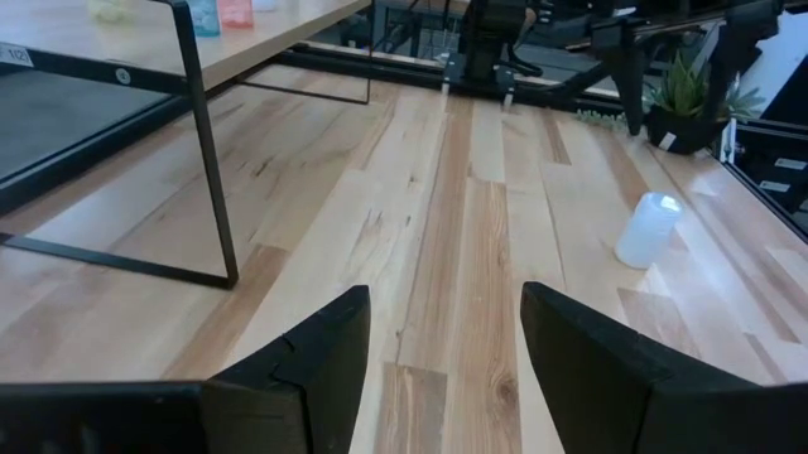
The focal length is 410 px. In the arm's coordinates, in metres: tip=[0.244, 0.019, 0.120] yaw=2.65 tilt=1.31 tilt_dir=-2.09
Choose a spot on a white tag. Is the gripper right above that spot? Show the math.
White tag: at (20, 58)
Going straight down, the gripper lands: below the picture
Offset right in the picture ≈ -0.212 m
Offset up in the picture ≈ 0.141 m
Picture right, in the arm's axes = (cos(yaw), sin(yaw)) = (cos(2.65), sin(2.65)) = (-0.882, 0.472)
Picture up, in the arm's axes = (-sin(yaw), cos(yaw)) = (-0.472, -0.882)
Move = offset right × picture right + offset up × picture up = -0.212 × (-0.882, 0.472) + 0.141 × (-0.472, -0.882) = (0.120, -0.224) m
New position = tip + move = (0.244, 0.019) + (0.120, -0.224) = (0.364, -0.205) m
Distance to move = √(0.120² + (-0.224)²) = 0.254 m
Lined up (within 0.02 m)? 0.254 ≥ 0.02, so no
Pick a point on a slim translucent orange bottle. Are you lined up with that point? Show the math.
Slim translucent orange bottle: at (236, 20)
Going straight down, the gripper lands: below the picture
Offset right in the picture ≈ -0.137 m
Offset up in the picture ≈ 0.244 m
Picture right, in the arm's axes = (cos(yaw), sin(yaw)) = (cos(2.65), sin(2.65)) = (-0.882, 0.472)
Picture up, in the arm's axes = (-sin(yaw), cos(yaw)) = (-0.472, -0.882)
Move = offset right × picture right + offset up × picture up = -0.137 × (-0.882, 0.472) + 0.244 × (-0.472, -0.882) = (0.006, -0.280) m
New position = tip + move = (0.244, 0.019) + (0.006, -0.280) = (0.250, -0.261) m
Distance to move = √(0.006² + (-0.280)²) = 0.280 m
Lined up (within 0.02 m)? 0.280 ≥ 0.02, so no
